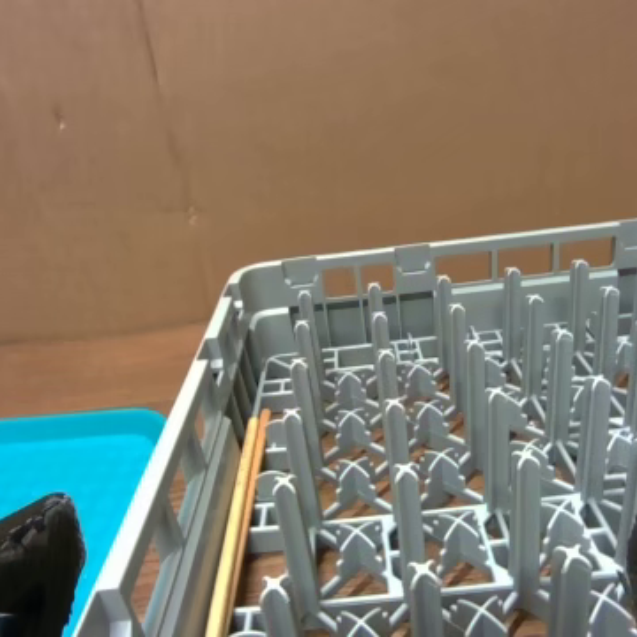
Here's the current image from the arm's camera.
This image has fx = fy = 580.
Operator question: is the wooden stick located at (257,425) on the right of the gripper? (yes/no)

No

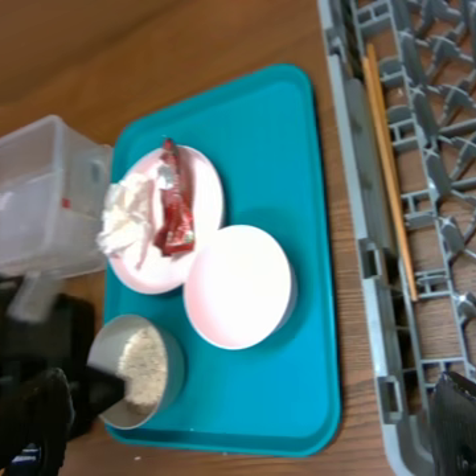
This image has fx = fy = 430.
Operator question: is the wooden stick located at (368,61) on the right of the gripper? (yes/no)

Yes

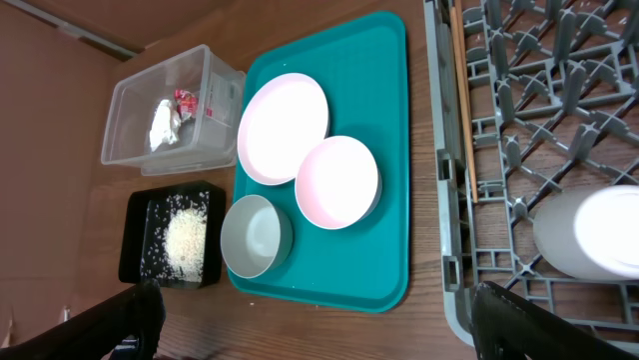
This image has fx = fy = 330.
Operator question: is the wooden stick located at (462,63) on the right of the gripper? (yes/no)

Yes

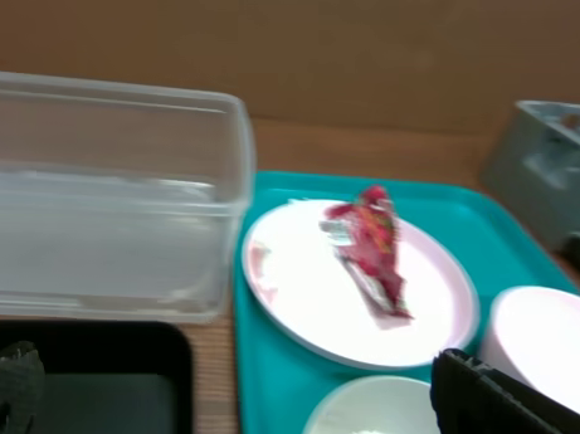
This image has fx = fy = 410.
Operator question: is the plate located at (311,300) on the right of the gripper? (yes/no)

Yes

